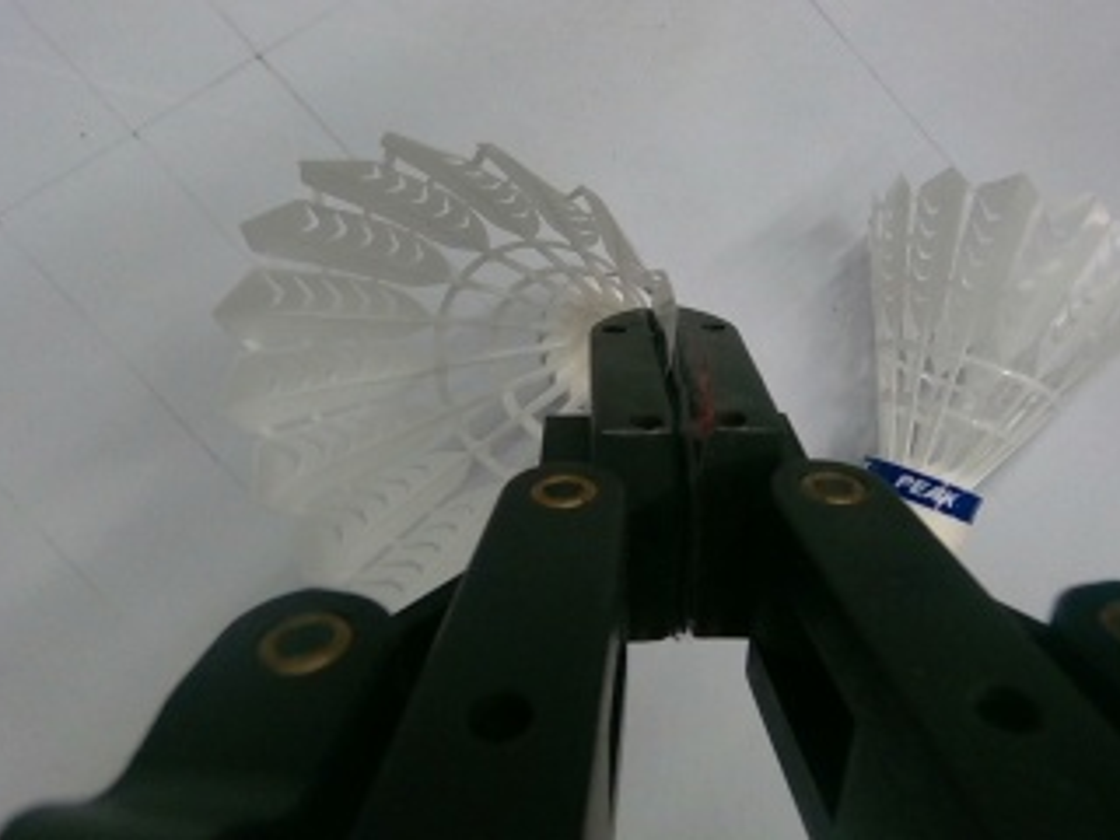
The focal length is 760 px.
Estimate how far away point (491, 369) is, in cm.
15.9
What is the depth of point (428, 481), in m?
0.153
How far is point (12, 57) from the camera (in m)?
0.148
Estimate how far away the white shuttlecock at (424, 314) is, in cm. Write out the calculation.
Real size ≈ 8.5 cm
Endpoints: (266, 494), (541, 182)
Size in pixels = sqrt((541 - 266)^2 + (494 - 182)^2) = 416 px
Distance from the camera = focal length * real size / size in pixels = 760 * 8.5 / 416 = 15.5 cm
